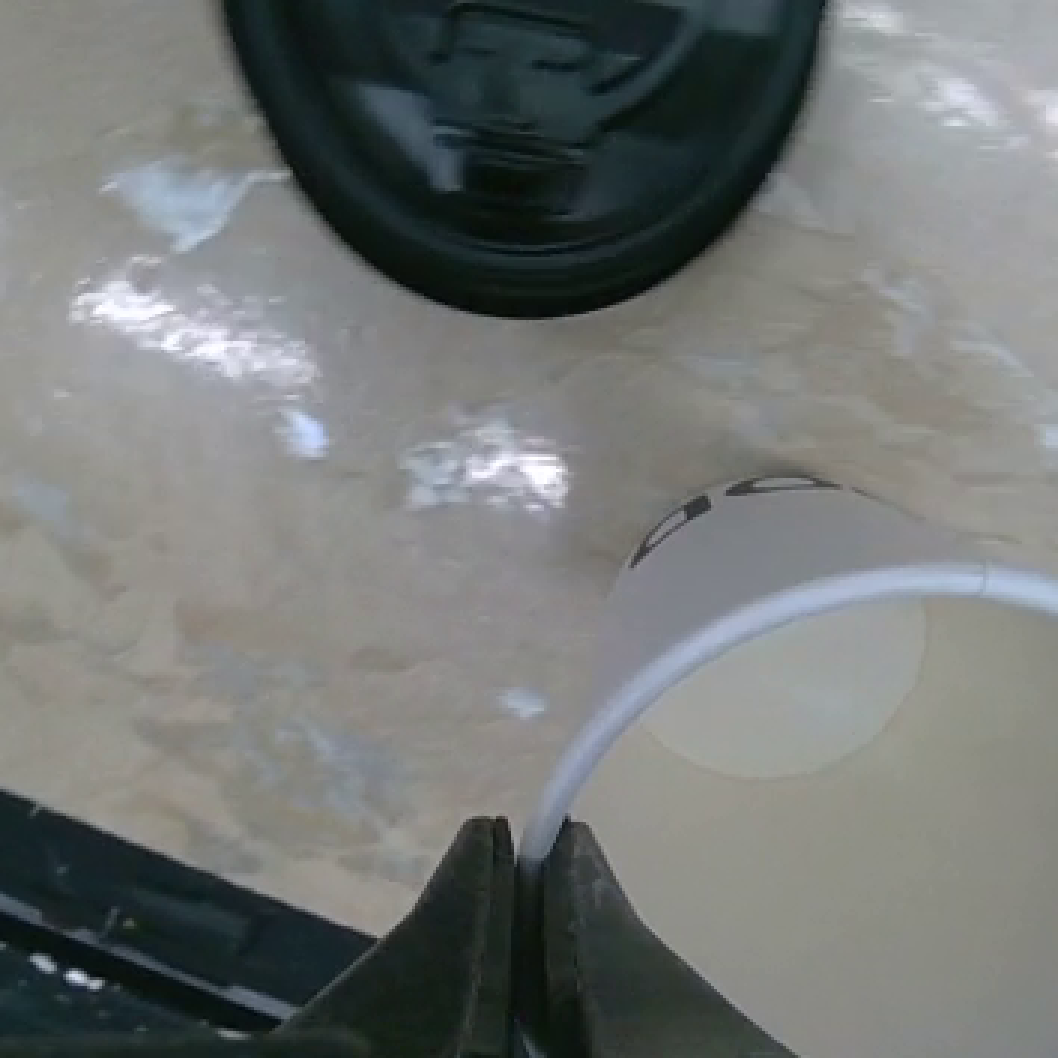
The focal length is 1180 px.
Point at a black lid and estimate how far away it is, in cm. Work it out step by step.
Pixel: (530, 141)
Endpoints: (279, 143), (781, 143)
Size in the image = 781 - 279 = 502 px
True size ~ 8.0 cm
Depth = focal length * true size / size in the image = 1180 * 8.0 / 502 = 18.8 cm
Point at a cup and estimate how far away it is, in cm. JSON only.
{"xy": [927, 799], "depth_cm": 21.7}
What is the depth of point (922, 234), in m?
0.203
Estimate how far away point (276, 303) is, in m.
0.222
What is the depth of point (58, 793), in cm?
27.4
